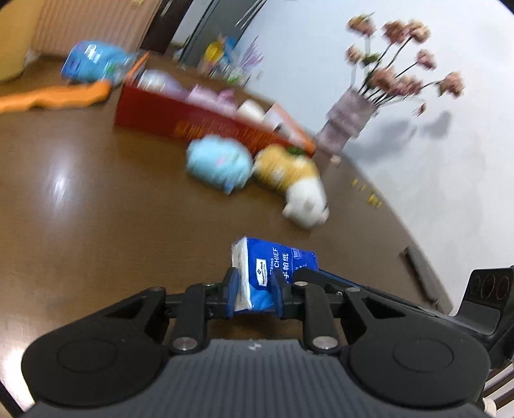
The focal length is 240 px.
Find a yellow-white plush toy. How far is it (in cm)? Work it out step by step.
Pixel: (295, 174)
Opposite edges: (267, 146), (323, 222)
Apparent span = √((323 − 267)² + (222 − 146)²) = 94 px
Actual span ≈ 13.8 cm
Distance = focal length × actual span / apparent span = 240 × 13.8 / 94 = 35.2 cm
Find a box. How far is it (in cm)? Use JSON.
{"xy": [156, 113], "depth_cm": 28.4}
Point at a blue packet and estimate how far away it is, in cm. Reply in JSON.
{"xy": [256, 258], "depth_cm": 15.7}
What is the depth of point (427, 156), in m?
0.662
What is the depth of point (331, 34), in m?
1.144
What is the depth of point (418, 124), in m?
0.695
